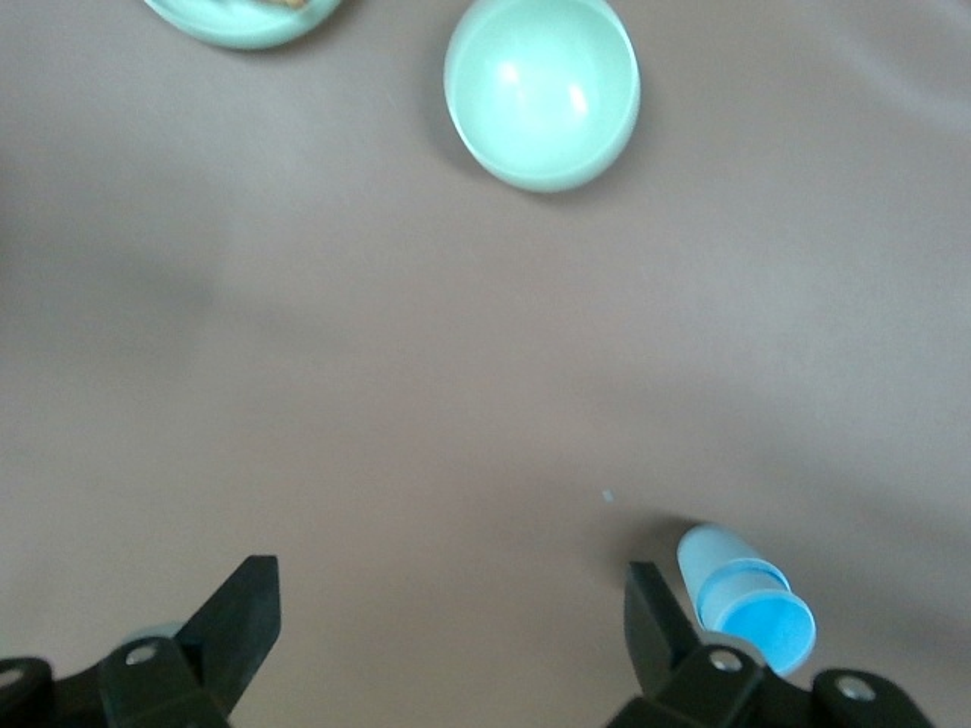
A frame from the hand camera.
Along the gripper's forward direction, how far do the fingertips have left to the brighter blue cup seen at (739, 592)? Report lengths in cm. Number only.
25.8
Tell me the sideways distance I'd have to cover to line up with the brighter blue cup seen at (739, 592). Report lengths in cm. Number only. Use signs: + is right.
+19.4
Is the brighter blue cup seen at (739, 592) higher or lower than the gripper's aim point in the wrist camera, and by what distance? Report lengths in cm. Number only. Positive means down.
+12.5
